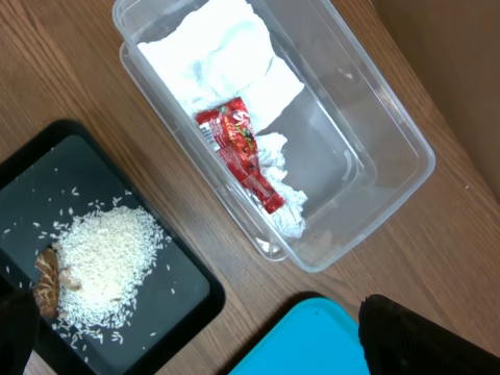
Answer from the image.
Q1. how much to nudge the hand left or right for the black tray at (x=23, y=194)
1. 0.20 m to the left 2. 0.20 m to the right
A1. 1

Q2. Does the TCP fall short of the red wrapper at (x=224, y=123) after 0.1 m along its heading?
1. No 2. Yes
A2. 2

Q3. How far ahead of the fingertips is the black tray, measured along the gripper's pointing direction?
1. 0.42 m 2. 0.66 m 3. 0.26 m
A3. 3

Q4. Quick one: is the red wrapper at (x=224, y=123) leftward of the tool tip?
1. No 2. Yes
A4. 1

